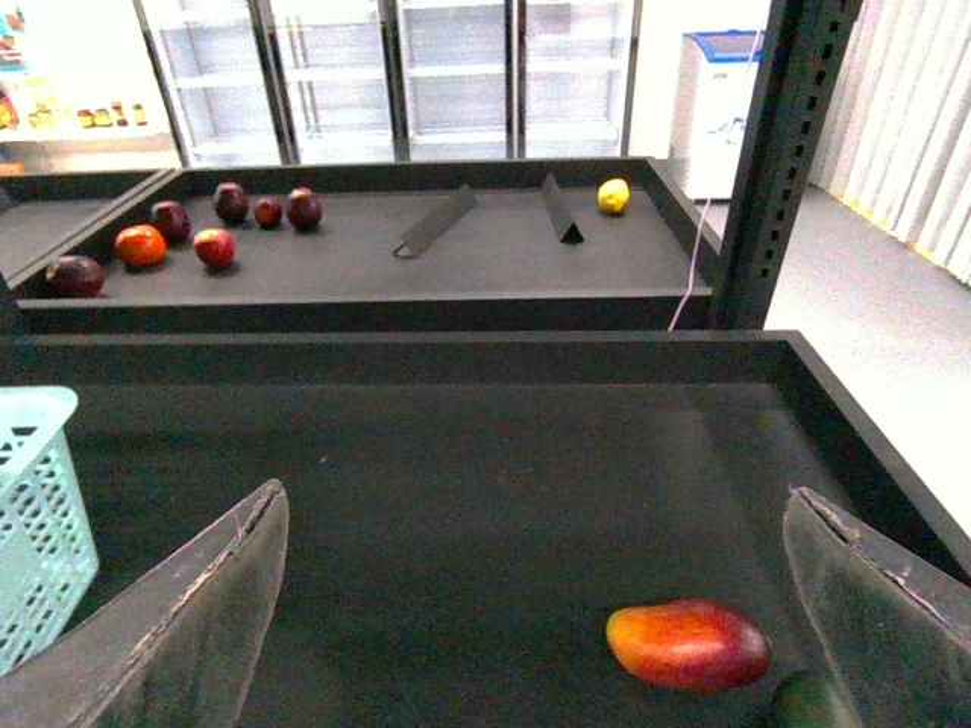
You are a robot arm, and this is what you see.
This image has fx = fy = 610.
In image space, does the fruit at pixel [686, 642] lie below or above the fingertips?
Below

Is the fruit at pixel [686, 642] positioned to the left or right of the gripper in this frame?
Right

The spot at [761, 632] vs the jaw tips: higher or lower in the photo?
Lower

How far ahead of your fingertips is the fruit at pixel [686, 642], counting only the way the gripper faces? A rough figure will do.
Approx. 0.22 m

